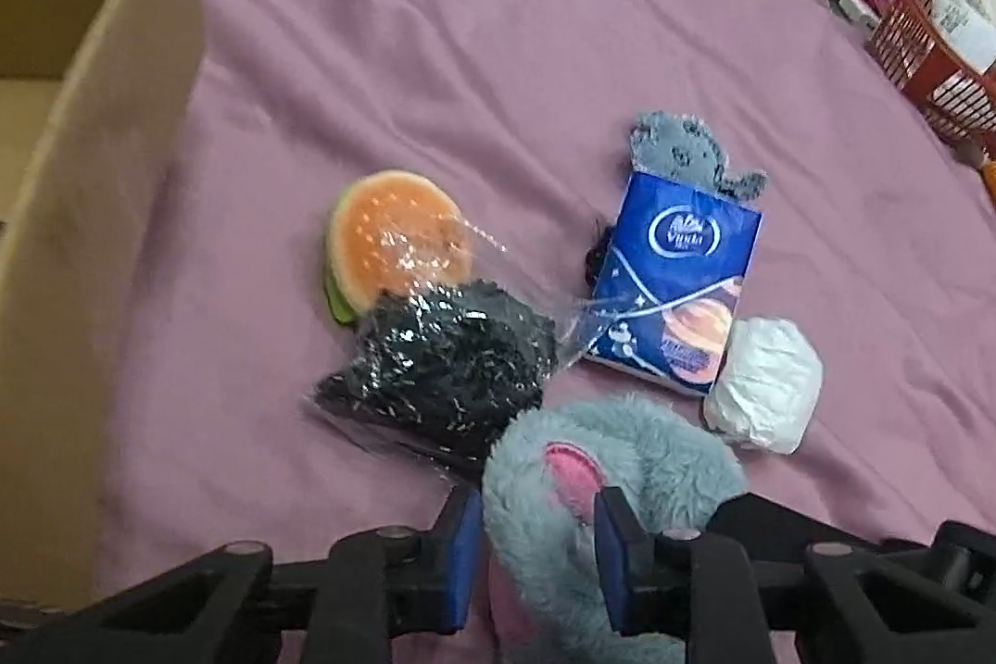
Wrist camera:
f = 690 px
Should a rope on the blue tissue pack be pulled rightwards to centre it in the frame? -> no
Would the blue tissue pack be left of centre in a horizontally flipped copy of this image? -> yes
